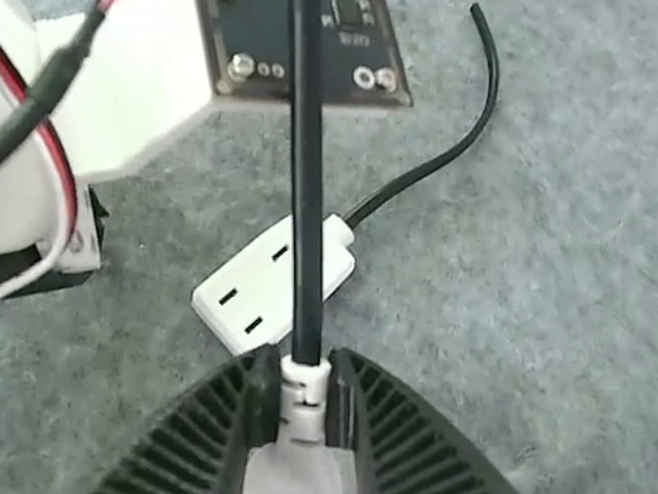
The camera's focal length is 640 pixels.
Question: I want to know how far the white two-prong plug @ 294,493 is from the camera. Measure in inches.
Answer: Approx. 5 in.

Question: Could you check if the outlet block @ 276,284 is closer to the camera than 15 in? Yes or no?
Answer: Yes.

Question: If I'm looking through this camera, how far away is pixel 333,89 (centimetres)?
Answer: Approx. 12 cm.

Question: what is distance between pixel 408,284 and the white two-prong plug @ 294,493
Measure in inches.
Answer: Approx. 5 in.

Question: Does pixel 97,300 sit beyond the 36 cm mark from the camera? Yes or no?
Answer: No.

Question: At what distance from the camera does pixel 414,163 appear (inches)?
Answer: Approx. 10 in.

